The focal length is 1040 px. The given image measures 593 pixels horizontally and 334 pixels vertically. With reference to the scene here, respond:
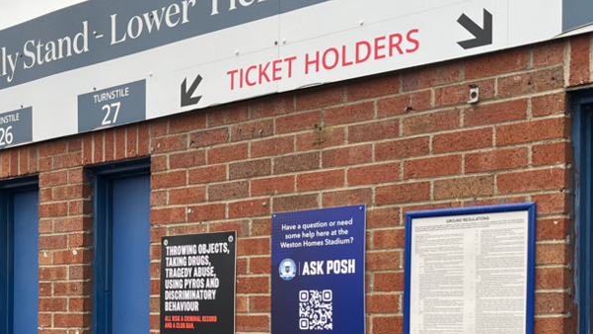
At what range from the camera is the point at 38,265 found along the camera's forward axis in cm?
617

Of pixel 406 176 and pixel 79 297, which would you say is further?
pixel 79 297

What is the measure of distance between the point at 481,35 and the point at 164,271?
6.97 feet

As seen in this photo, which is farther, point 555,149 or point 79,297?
point 79,297

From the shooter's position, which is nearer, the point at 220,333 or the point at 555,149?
the point at 555,149

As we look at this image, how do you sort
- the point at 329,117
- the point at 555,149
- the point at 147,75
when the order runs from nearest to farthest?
the point at 555,149 → the point at 329,117 → the point at 147,75

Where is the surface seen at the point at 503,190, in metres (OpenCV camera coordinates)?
(0.78, 0.09, 4.06)

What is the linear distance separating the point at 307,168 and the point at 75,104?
182cm

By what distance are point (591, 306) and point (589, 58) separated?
918mm

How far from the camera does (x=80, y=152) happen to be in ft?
19.4

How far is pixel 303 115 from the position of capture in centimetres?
480

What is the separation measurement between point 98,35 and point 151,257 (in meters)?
1.35

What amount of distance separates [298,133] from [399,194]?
651 millimetres

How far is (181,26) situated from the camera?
5.38 metres

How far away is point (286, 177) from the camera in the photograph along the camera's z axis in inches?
190

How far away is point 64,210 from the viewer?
19.7 ft

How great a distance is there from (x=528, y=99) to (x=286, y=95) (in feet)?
4.11

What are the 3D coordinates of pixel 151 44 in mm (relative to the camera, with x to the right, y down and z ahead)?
(-773, -651, 5515)

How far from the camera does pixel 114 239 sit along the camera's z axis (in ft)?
19.4

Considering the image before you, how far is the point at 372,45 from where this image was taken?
178 inches

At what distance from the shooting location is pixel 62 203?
600cm

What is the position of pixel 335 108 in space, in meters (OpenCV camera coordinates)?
(0.17, -0.26, 4.67)

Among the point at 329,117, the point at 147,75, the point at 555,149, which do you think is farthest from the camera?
the point at 147,75
